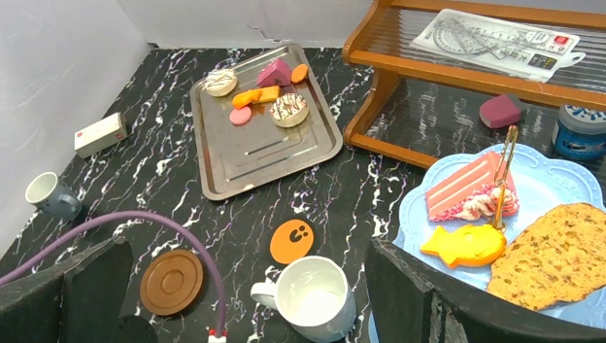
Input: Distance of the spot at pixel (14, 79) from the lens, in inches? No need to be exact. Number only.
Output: 32
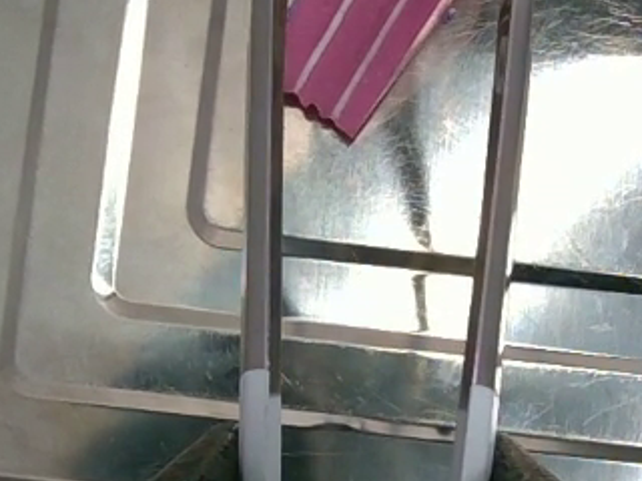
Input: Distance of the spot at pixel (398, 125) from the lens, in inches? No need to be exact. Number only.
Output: 9
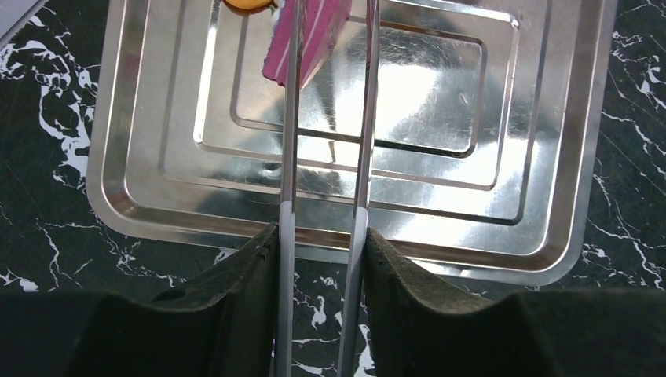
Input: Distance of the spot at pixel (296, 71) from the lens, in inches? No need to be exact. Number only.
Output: 6
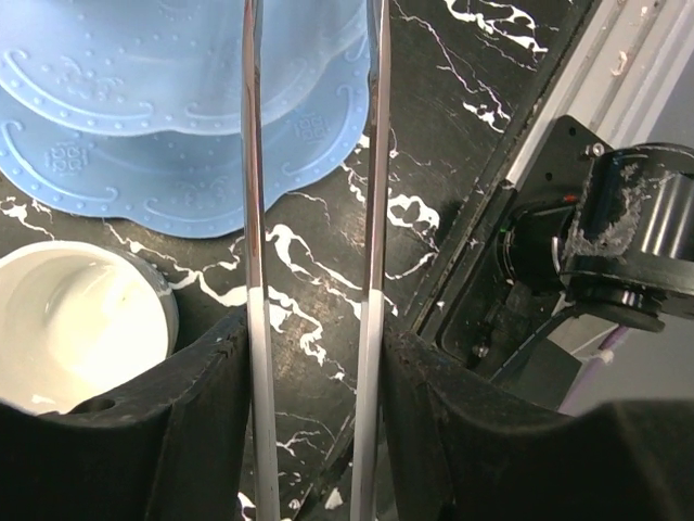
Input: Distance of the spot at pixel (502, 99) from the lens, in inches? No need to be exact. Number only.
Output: 14
